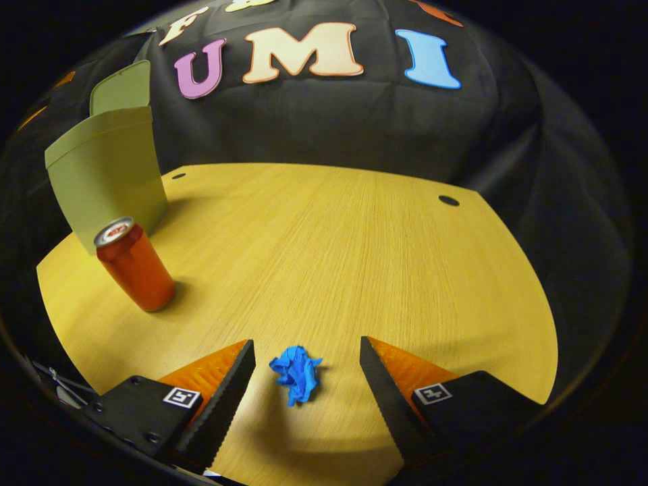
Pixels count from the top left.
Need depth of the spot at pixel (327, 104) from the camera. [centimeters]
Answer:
50.6 centimeters
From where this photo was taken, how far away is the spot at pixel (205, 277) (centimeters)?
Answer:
24.9 centimeters
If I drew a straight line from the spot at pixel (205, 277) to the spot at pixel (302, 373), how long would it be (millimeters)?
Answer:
187 millimeters
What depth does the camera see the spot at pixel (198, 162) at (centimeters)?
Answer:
70.9 centimeters
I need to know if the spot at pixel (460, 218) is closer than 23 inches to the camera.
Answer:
Yes
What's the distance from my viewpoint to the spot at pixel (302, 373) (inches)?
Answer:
5.7 inches
